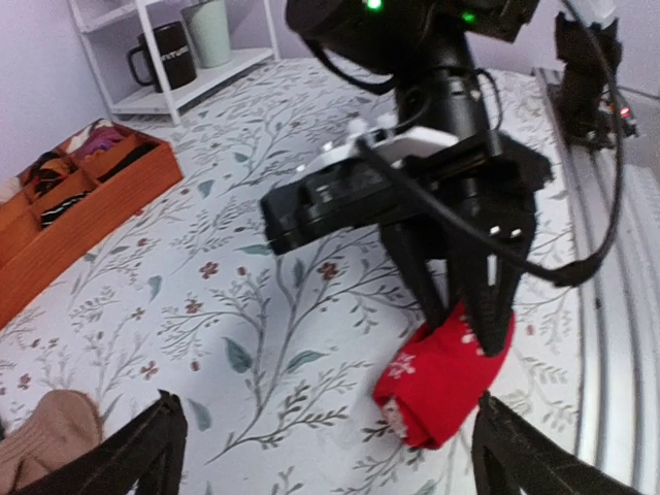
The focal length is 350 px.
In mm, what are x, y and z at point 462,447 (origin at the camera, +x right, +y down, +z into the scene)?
(72, 108, 155)

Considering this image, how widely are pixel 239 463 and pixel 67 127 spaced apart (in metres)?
0.626

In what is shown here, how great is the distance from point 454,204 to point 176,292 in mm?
212

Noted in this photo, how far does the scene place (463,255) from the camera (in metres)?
0.151

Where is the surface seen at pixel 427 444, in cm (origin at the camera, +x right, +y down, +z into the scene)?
(4.9, 9.8, 14.7)

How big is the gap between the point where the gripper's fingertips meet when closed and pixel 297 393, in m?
0.105

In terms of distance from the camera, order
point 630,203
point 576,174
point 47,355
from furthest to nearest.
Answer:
point 576,174
point 630,203
point 47,355

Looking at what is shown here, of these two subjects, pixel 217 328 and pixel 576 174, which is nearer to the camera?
pixel 217 328

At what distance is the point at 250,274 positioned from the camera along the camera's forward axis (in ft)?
0.854

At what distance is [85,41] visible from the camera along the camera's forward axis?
0.456m

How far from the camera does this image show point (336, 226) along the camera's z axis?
0.124 m

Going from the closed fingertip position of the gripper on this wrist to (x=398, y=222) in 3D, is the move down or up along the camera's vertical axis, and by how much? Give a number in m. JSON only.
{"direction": "up", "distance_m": 0.062}

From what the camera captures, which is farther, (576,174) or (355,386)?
(576,174)

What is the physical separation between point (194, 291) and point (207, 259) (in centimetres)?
3.3

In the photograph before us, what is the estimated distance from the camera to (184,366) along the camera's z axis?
210 mm

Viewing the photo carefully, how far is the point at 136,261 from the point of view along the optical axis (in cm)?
28.8

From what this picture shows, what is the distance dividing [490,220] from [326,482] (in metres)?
0.153

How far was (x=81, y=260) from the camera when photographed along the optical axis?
11.85 inches

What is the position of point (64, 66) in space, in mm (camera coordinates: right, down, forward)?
(-463, -310, 447)

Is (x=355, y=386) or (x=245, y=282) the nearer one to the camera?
(x=355, y=386)

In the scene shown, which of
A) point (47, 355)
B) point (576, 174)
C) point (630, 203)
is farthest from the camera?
point (576, 174)

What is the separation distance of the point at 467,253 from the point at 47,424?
0.281 meters

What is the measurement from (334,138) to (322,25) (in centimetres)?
25.3

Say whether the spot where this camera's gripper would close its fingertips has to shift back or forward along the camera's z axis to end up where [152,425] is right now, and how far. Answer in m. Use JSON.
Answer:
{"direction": "back", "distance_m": 0.022}

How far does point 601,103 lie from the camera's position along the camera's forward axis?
13.53 inches

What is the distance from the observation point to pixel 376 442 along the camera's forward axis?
16.5 centimetres

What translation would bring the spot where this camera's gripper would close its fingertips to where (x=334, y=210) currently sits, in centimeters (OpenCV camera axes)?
(0.2, -6.3, 2.8)
